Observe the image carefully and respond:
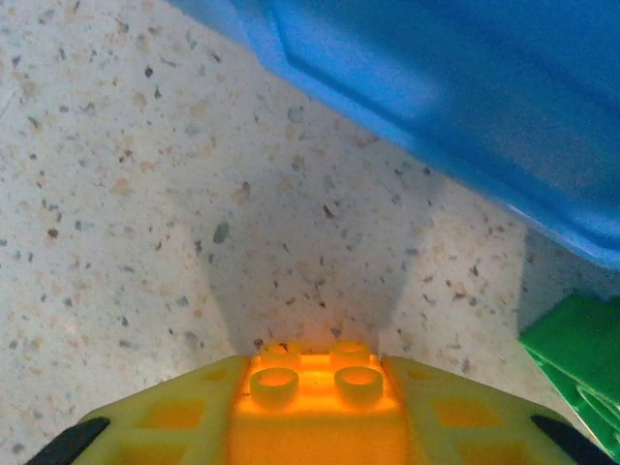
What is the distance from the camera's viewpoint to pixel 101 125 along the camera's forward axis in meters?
0.090

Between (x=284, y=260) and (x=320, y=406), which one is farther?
(x=284, y=260)

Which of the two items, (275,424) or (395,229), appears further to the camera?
(395,229)

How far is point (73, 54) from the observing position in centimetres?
8.8

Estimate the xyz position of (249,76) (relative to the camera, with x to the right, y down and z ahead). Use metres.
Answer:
(-0.015, -0.038, 0.089)

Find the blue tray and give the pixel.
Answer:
(465, 87)

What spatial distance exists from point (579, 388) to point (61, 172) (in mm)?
134

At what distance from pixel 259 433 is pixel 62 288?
0.063 meters

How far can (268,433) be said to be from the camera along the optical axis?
0.068 metres

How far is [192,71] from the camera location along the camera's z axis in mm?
89

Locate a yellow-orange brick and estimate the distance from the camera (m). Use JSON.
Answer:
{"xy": [315, 387], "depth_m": 0.076}

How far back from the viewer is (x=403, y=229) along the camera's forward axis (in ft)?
0.308

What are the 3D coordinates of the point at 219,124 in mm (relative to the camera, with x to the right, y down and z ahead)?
(-22, -27, 90)

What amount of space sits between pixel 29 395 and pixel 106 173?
60 millimetres

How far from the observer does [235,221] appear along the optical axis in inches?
3.65

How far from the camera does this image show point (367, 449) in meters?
0.067

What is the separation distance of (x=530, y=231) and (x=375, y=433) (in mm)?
63

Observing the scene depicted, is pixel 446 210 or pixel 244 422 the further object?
pixel 446 210

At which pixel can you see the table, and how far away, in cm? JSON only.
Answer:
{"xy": [116, 194], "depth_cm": 9.1}

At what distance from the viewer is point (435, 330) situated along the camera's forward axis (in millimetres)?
97
